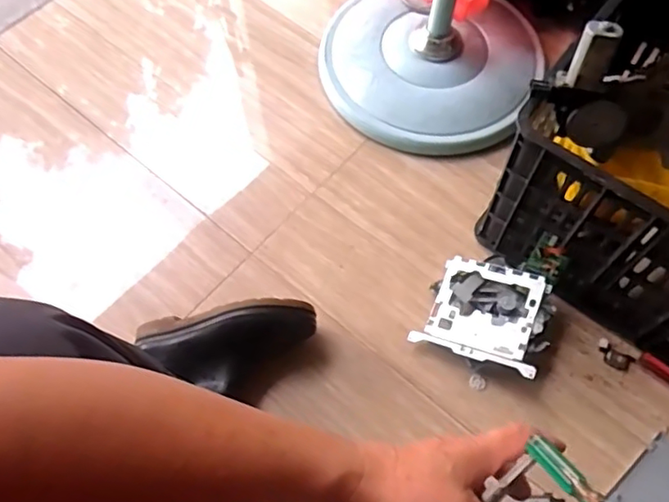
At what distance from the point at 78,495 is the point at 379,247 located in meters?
0.67

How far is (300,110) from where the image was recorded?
1.04 meters

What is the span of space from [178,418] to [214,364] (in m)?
0.47

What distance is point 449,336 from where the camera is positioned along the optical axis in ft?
2.65

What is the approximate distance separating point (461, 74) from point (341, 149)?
25.6 cm

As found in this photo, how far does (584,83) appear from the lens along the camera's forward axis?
0.65 m

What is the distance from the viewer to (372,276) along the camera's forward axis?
0.89m

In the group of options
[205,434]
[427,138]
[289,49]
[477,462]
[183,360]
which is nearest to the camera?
[205,434]

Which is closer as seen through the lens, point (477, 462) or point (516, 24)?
point (477, 462)

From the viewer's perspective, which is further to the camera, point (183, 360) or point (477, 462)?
point (183, 360)

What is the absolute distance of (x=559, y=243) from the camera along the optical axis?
2.570ft

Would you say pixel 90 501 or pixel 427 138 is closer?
pixel 90 501

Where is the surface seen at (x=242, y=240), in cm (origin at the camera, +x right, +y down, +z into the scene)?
(-14.0, -1.6, 91.4)

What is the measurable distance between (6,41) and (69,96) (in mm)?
155

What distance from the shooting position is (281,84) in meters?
1.08

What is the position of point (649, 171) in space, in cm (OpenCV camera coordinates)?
(49.6, -12.4, 91.3)

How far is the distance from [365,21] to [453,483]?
37.23 inches

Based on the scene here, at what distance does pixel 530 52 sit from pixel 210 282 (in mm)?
701

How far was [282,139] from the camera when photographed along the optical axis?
39.09 inches

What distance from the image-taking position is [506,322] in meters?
0.81

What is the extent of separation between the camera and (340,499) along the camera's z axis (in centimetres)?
33.5

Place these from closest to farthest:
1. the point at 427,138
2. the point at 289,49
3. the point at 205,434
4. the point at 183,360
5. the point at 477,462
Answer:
the point at 205,434, the point at 477,462, the point at 183,360, the point at 427,138, the point at 289,49

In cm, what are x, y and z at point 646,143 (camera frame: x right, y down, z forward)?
(38.2, -13.1, 71.2)
